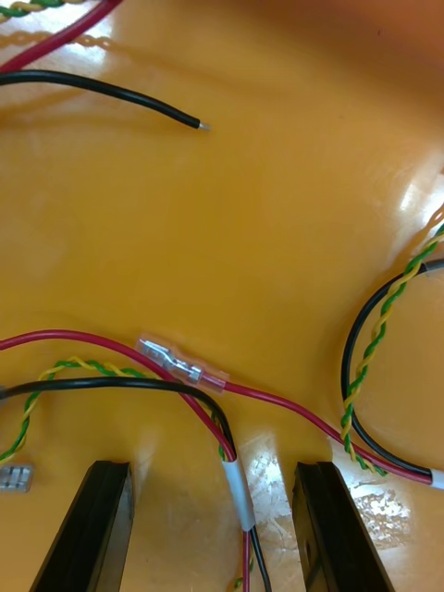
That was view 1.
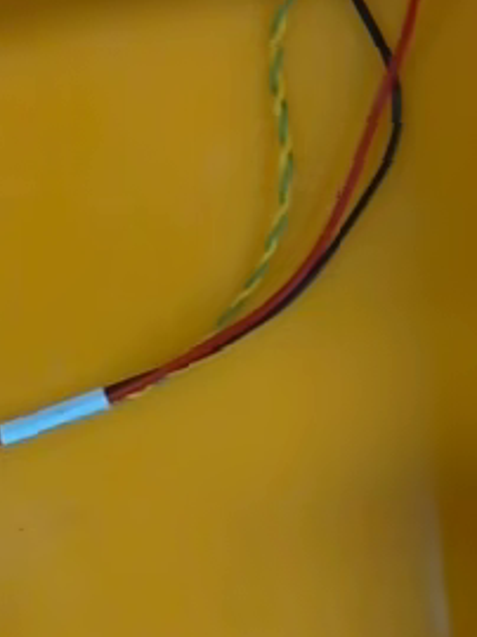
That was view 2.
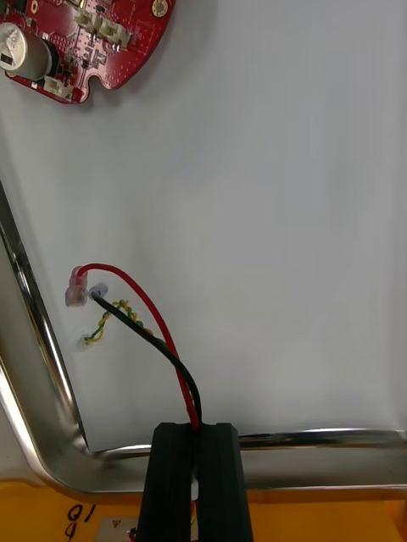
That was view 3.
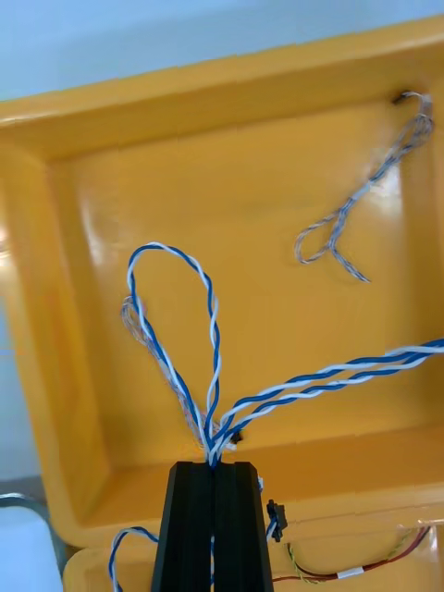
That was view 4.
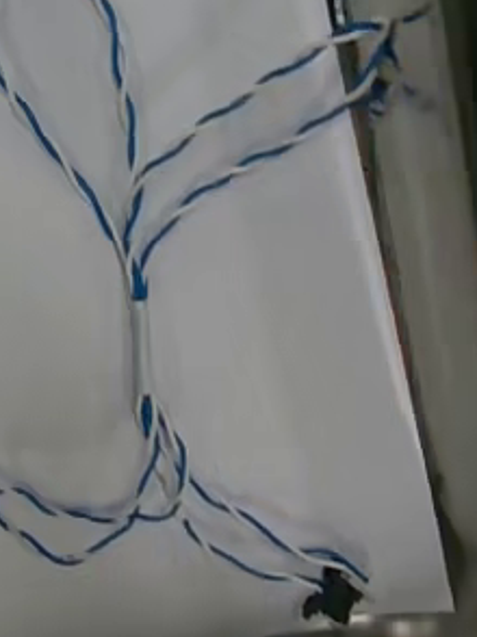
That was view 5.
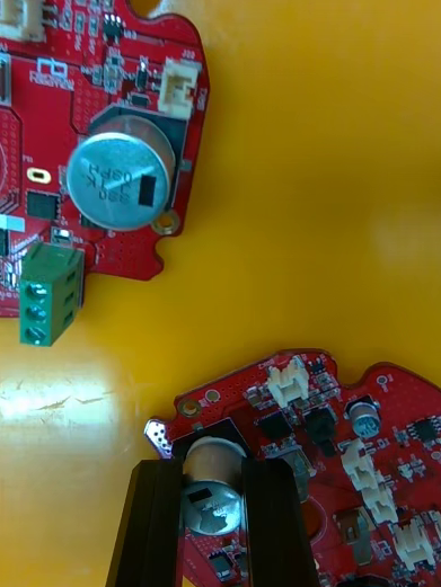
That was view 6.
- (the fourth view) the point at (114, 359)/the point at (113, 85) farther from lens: The point at (114, 359)
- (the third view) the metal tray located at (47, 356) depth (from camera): 19.3 centimeters
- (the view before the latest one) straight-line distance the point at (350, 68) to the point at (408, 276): 4.3 centimeters
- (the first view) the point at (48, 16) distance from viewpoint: 6.8 centimeters
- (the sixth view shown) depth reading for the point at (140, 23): 6.9 centimeters
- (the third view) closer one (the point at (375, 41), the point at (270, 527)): The point at (375, 41)
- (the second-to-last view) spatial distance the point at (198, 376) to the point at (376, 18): 8.0 centimeters
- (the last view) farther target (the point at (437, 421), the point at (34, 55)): The point at (437, 421)
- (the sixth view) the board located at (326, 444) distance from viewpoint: 11.1 centimeters
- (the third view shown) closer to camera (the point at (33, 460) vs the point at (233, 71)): The point at (233, 71)
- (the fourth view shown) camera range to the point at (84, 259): 29.9 centimeters
